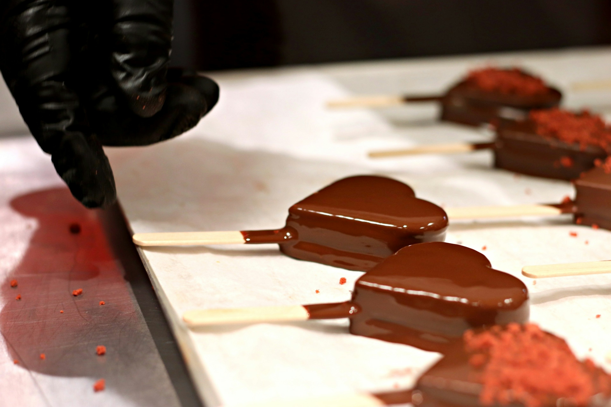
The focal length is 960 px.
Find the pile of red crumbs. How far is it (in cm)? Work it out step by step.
Position in the image: (507, 81)
Edges: (467, 76), (547, 87)
Size in the image = sqrt((547 - 467)**2 + (87 - 76)**2) = 81 px
Real size ~ 4.9 cm
Depth = focal length * real size / size in the image = 960 * 4.9 / 81 = 58.1 cm
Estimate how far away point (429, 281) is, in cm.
35.6
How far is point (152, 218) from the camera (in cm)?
45.2
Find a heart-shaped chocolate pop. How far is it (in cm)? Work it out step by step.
Position in the image: (410, 298)
Edges: (185, 320), (525, 288)
Size in the image = sqrt((525 - 185)**2 + (320 - 288)**2) = 342 px
Real size ~ 12.7 cm
Depth = focal length * real size / size in the image = 960 * 12.7 / 342 = 35.6 cm
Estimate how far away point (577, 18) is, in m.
0.79
